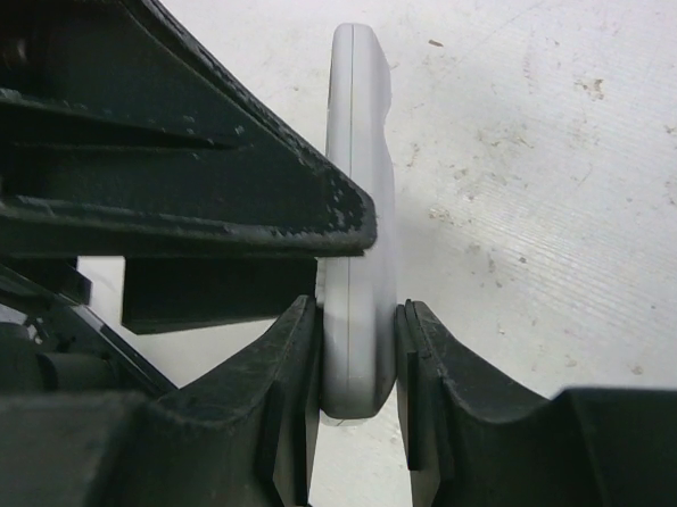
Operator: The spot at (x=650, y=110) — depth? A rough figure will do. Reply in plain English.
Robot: In camera coordinates, the spot at (x=650, y=110) has a depth of 31 cm.
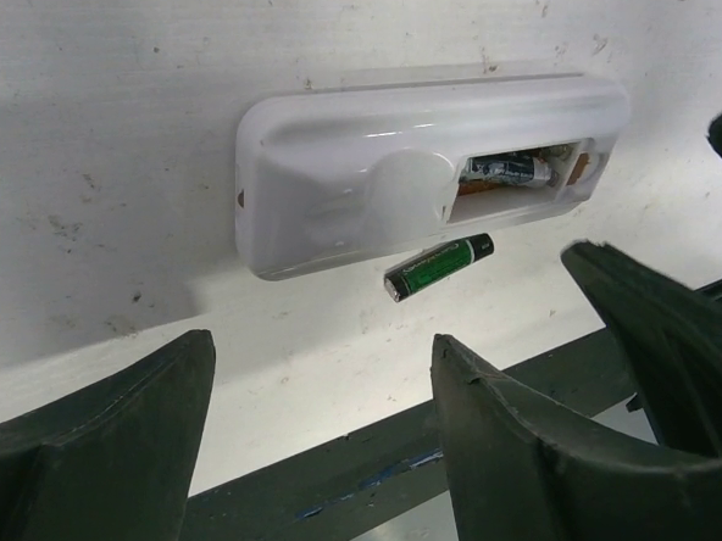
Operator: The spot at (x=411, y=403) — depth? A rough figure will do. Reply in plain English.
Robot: In camera coordinates, the spot at (x=411, y=403) has a depth of 27 cm.
